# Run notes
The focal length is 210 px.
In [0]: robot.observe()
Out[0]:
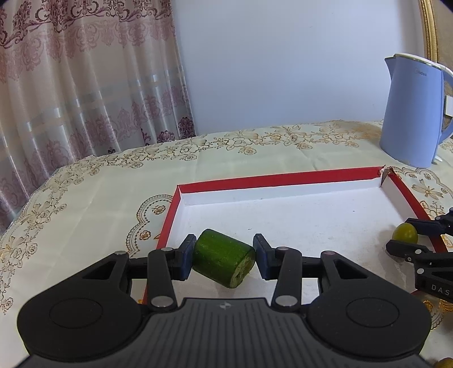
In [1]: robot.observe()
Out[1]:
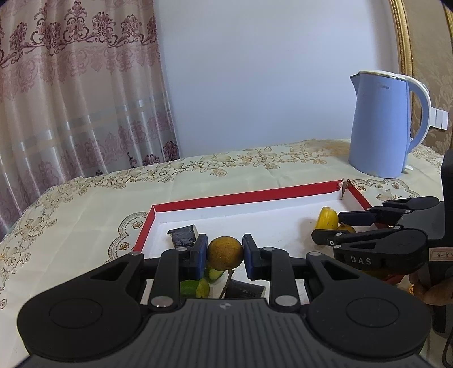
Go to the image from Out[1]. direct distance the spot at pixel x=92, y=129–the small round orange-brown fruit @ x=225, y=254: 35.0 inches
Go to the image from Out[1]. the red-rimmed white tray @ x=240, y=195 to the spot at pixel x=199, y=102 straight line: 37.9 inches
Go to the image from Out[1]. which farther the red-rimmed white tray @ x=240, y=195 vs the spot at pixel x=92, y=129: the spot at pixel x=92, y=129
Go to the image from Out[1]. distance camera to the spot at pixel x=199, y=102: 44.4 inches
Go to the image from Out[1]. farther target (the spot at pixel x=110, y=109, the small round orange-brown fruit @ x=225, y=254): the spot at pixel x=110, y=109
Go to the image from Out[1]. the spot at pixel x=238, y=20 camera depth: 32.4 inches
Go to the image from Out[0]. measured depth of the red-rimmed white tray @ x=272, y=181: 11.0 inches
